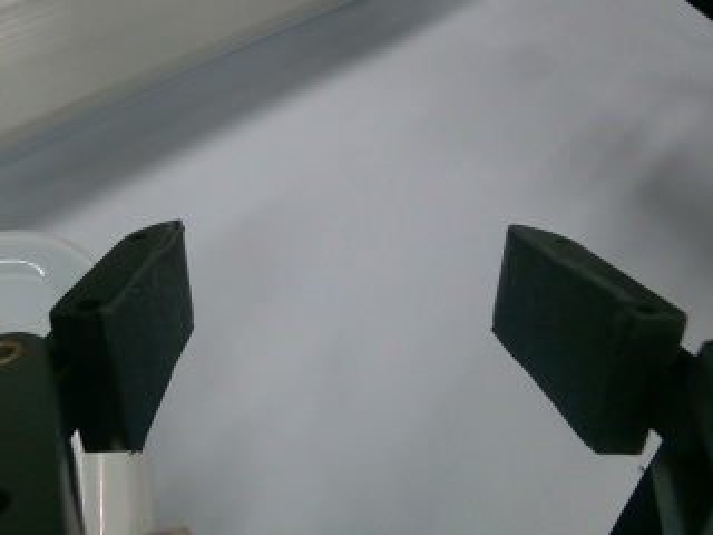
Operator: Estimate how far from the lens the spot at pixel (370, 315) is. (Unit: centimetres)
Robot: 23.7
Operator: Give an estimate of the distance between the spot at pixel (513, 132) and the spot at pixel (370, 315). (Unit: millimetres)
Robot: 172
